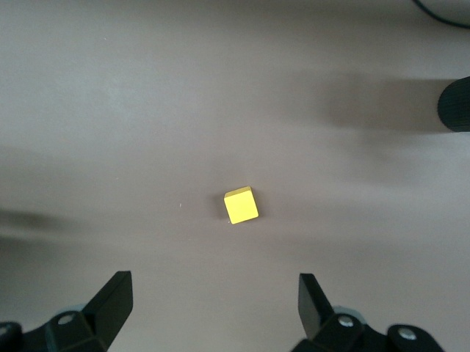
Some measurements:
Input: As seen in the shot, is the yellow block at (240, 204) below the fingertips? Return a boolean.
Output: False.
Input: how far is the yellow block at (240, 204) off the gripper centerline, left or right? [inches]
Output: Right by 0.8 inches.
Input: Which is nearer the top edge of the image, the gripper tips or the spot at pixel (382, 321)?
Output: The gripper tips.
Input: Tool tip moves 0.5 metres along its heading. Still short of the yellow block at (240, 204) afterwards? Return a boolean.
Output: False
